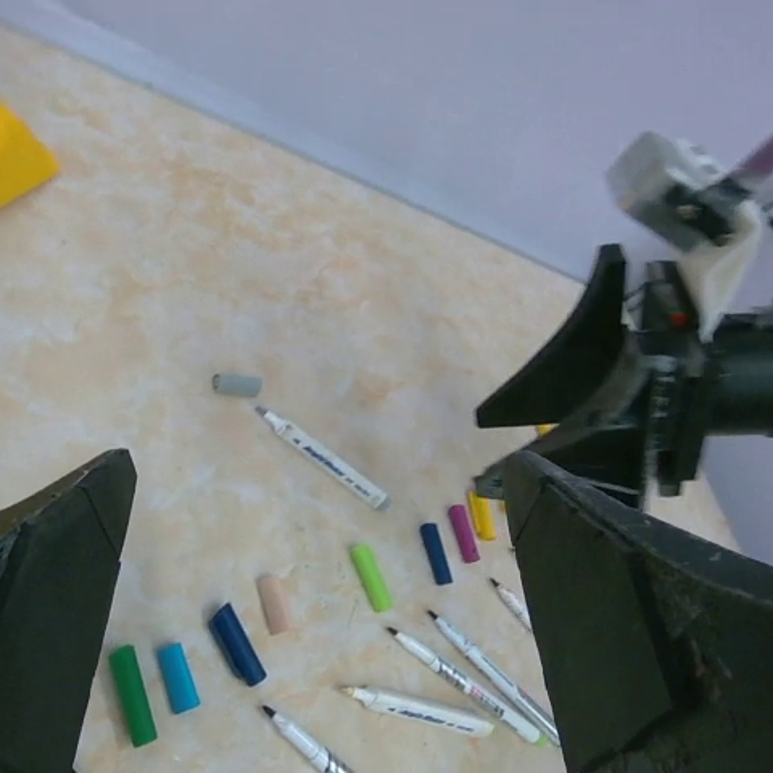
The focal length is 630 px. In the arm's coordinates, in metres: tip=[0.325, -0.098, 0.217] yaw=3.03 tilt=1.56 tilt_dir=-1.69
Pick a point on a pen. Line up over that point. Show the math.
Pen: pixel (411, 644)
Where the gripper would land: (85, 668)
Offset right in the image: about 0.190 m
Offset up in the image: about 0.044 m
Image right, in the arm's axes = (cos(yaw), sin(yaw)) = (cos(3.03), sin(3.03)) = (-0.994, 0.111)
Image up, in the arm's axes = (-sin(yaw), cos(yaw)) = (-0.111, -0.994)
Move = offset right * image right + offset up * image up = 0.190 * (-0.994, 0.111) + 0.044 * (-0.111, -0.994) = (-0.194, -0.023) m
Target = tip + move = (0.325, -0.098) + (-0.194, -0.023) = (0.131, -0.121) m
Length of the move = sqrt((-0.194)^2 + (-0.023)^2) = 0.195 m
Already lined up (within 0.02 m)? 0.195 >= 0.02, so no
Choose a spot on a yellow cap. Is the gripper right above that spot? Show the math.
Yellow cap: pixel (482, 519)
Where the gripper would land: (85, 668)
Offset right in the image: about 0.266 m
Offset up in the image: about 0.150 m
Image right, in the arm's axes = (cos(yaw), sin(yaw)) = (cos(3.03), sin(3.03)) = (-0.994, 0.111)
Image up, in the arm's axes = (-sin(yaw), cos(yaw)) = (-0.111, -0.994)
Move = offset right * image right + offset up * image up = 0.266 * (-0.994, 0.111) + 0.150 * (-0.111, -0.994) = (-0.281, -0.120) m
Target = tip + move = (0.325, -0.098) + (-0.281, -0.120) = (0.044, -0.218) m
Length of the move = sqrt((-0.281)^2 + (-0.120)^2) = 0.306 m
Lined up (within 0.02 m)? 0.306 >= 0.02, so no
